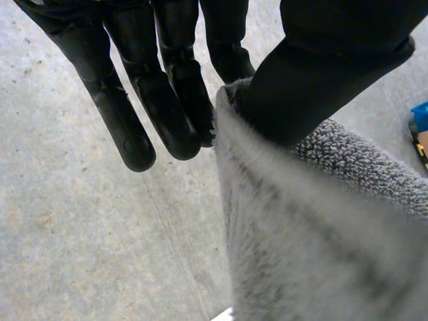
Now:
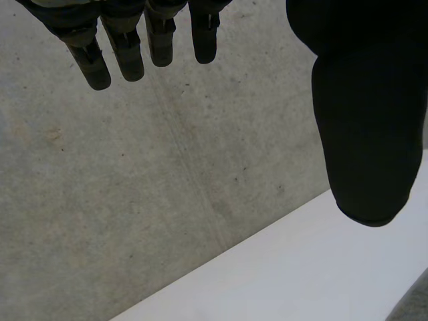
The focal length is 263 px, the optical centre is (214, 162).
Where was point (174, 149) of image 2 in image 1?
[158, 224]
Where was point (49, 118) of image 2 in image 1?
[42, 203]
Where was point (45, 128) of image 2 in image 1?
[38, 213]
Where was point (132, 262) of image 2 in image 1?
out of view
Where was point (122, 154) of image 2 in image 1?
[109, 233]
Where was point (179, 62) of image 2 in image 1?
[163, 144]
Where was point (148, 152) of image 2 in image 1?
[133, 229]
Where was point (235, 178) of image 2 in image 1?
[216, 248]
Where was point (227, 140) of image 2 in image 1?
[208, 212]
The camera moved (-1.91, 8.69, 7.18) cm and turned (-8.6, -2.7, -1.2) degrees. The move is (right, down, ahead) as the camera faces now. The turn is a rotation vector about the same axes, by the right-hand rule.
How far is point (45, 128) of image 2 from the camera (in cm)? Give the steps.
Same point in image 1: (38, 213)
Lens distortion: small
Without the rotation = (38, 213) rotated by (8.6, 2.7, 1.2) degrees = (57, 169)
Parallax in y = 169 − 128 = 41 px
Pixels from centre = 169 − 162 = 7 px
Depth = (focal length × move down − pixels from centre × move ahead) / parallax = (263 × 8.69 − 7 × 7.18) / 41 = (2285.47 − 50.26) / 41 = 2235.21 / 41 = 54.5 cm
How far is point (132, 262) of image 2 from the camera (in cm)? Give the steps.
Same point in image 1: out of view, so can't triangulate
Depth by eye ≈ 58.2 cm
